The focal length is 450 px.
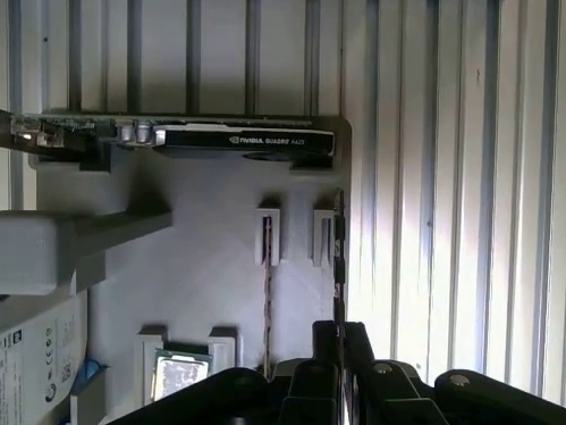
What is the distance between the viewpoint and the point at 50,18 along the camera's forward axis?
0.968 feet

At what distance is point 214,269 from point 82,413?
0.376ft

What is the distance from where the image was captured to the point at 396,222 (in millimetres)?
295

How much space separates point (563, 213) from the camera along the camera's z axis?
0.954 feet

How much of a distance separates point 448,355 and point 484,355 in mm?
25

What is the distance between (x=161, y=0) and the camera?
290 mm

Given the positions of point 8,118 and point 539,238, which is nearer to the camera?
point 8,118

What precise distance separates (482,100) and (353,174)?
98 mm

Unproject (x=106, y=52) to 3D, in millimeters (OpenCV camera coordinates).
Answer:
(-116, -104, 295)

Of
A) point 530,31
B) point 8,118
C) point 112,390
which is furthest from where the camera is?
point 112,390

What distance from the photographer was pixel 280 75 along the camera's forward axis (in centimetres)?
28.9

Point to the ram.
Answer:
[338, 253]

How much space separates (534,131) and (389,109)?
9.9 centimetres

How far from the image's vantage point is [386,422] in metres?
0.09

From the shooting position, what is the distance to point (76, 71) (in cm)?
29.7

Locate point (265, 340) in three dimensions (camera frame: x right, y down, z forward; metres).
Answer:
(-0.011, 0.084, 0.298)

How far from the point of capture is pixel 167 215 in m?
0.29

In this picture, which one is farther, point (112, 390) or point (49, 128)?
point (112, 390)
